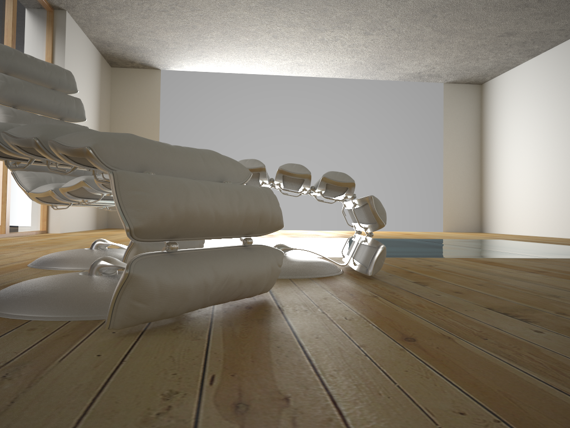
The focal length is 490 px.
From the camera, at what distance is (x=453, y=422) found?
0.54 meters

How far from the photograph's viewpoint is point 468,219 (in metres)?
8.10

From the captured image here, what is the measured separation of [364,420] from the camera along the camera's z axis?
1.77 ft

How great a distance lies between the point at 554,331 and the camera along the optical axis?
979 millimetres

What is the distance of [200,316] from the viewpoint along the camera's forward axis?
1082mm

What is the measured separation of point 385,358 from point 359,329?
0.20 metres

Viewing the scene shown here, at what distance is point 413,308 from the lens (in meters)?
1.21

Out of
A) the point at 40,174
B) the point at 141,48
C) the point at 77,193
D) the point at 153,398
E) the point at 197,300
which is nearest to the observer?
the point at 153,398

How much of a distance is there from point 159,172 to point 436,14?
201 inches

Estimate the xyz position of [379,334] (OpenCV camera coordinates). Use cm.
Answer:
(18, 26, 93)

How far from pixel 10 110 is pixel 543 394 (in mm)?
2156

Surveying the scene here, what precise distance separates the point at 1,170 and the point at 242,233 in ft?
12.7

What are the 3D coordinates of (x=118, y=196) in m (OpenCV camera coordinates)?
(-0.30, 0.00, 0.88)

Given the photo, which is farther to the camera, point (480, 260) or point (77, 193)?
point (480, 260)

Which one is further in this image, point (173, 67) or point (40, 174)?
point (173, 67)

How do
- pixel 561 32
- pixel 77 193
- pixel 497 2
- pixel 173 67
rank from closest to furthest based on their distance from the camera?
pixel 77 193 → pixel 497 2 → pixel 561 32 → pixel 173 67

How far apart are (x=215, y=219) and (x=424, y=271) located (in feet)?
4.12

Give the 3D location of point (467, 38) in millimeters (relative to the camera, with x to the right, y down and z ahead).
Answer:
(2258, -1985, 6112)

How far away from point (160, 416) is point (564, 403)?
1.57 ft

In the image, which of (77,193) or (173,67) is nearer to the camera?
(77,193)

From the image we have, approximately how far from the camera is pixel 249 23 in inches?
226

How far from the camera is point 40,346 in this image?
819 millimetres

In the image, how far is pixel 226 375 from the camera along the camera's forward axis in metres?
0.68
